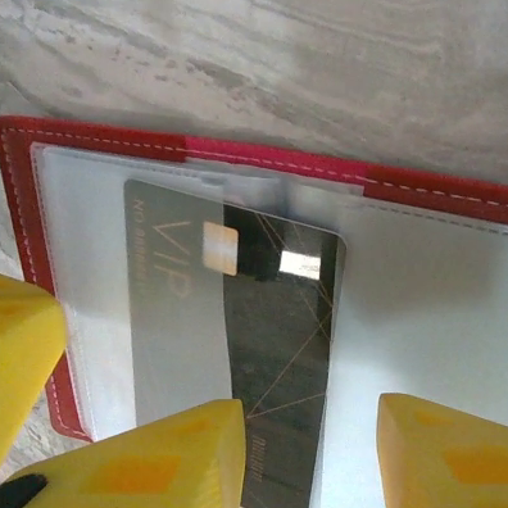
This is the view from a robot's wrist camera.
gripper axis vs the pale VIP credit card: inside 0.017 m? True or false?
false
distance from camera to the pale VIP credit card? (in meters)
0.112 m
